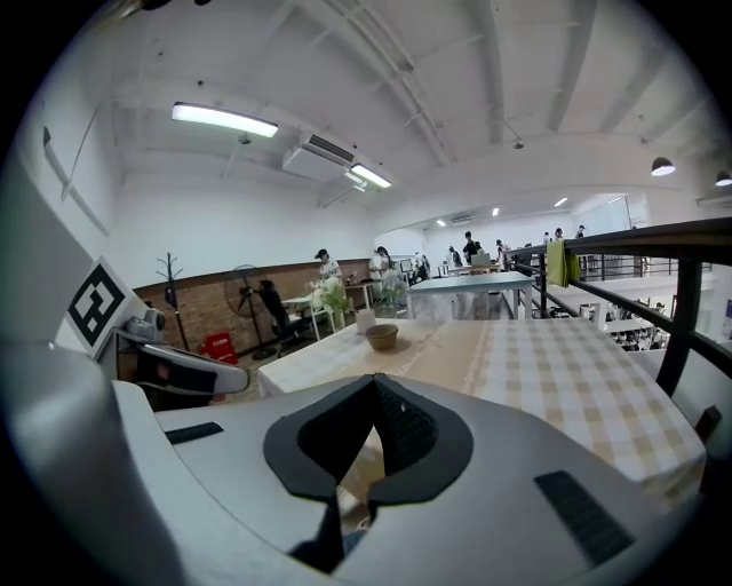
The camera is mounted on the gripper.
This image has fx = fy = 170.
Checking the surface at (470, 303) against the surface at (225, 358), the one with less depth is the surface at (225, 358).
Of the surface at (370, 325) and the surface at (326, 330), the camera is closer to the surface at (370, 325).
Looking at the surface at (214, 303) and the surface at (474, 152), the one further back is the surface at (474, 152).
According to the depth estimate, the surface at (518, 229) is 12.2 ft from the camera.
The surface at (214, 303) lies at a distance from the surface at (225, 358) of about 2.8 ft.
